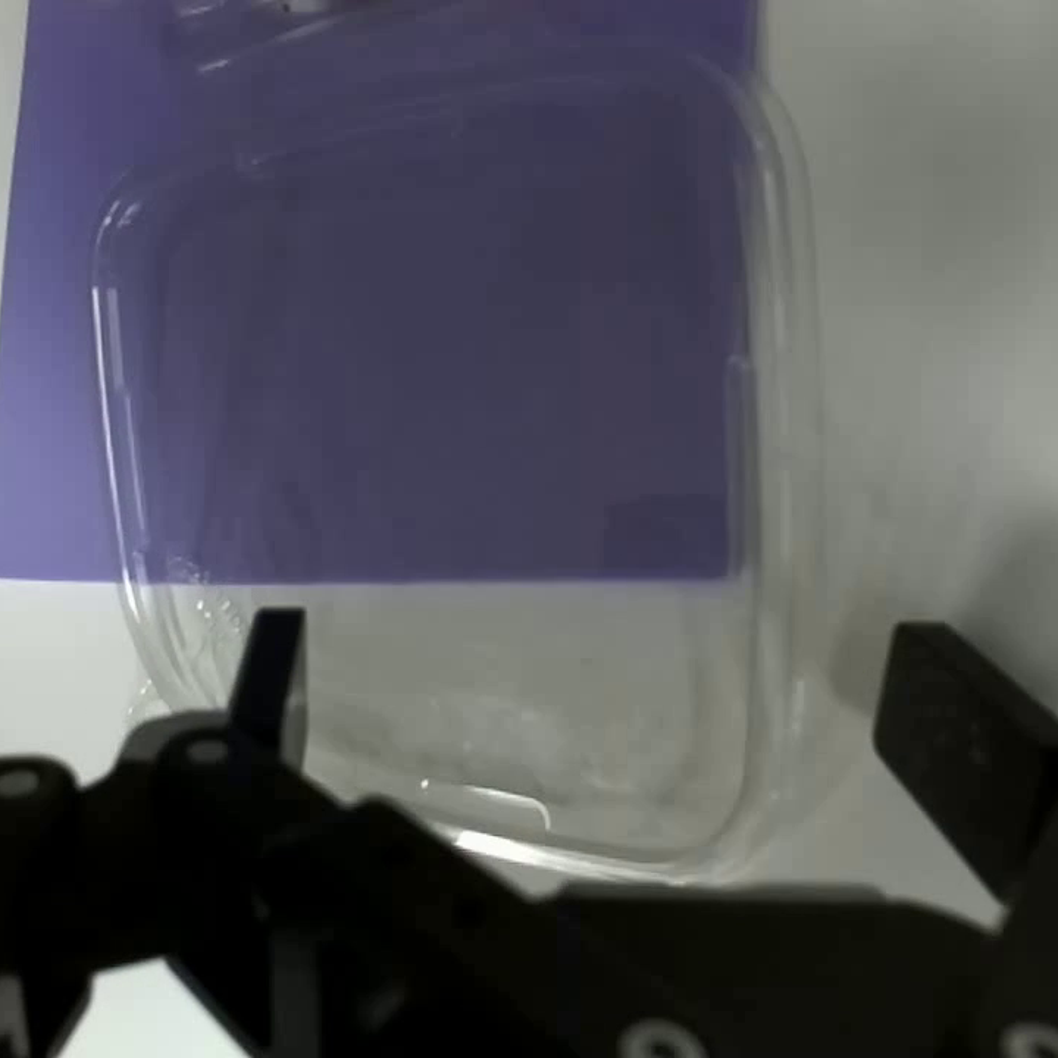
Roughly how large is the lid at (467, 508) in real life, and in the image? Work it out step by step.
Real size ≈ 17.4 cm
Endpoints: (434, 71), (494, 853)
Apparent size = √((494 - 434)² + (853 - 71)²) = 784 px
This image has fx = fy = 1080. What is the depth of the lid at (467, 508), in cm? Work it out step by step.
Depth = focal length · real size / apparent size = 1080 · 17.4 / 784 = 24.0 cm
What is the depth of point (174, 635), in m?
0.29
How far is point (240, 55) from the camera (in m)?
0.30
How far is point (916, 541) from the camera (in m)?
0.17
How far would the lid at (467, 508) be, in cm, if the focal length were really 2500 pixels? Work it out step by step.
Depth = focal length · real size / apparent size = 2500 · 17.4 / 784 = 55.5 cm
